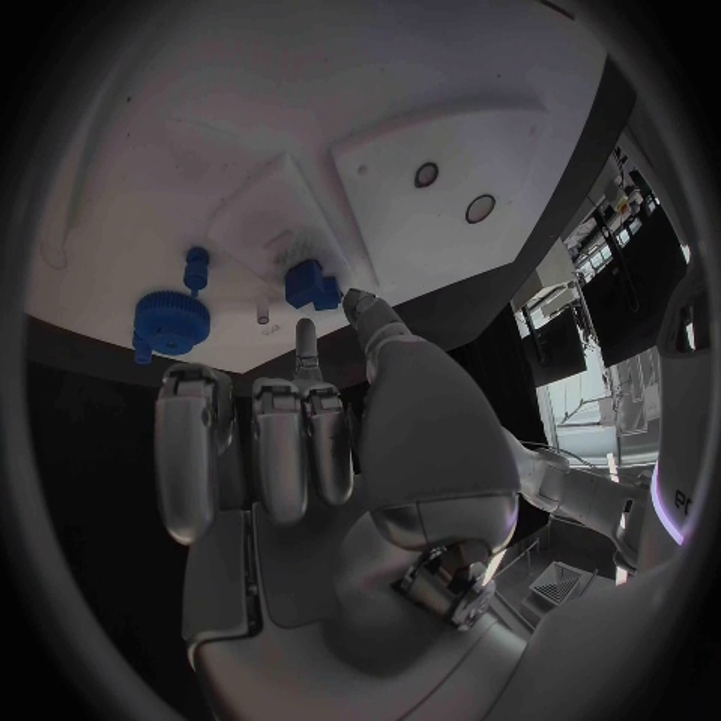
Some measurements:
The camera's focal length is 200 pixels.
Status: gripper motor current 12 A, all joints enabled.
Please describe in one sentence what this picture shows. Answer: A metallic robotic hand reaches towards blue plastic parts on a white work surface, with a dim room visible at the right.
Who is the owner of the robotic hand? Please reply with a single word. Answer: Unknown
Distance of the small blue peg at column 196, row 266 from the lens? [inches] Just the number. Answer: 3.5
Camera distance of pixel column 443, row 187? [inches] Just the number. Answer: 3.5
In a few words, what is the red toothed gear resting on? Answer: The gear is blue; a white surface.
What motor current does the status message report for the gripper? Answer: The reported gripper motor current is 12 A.
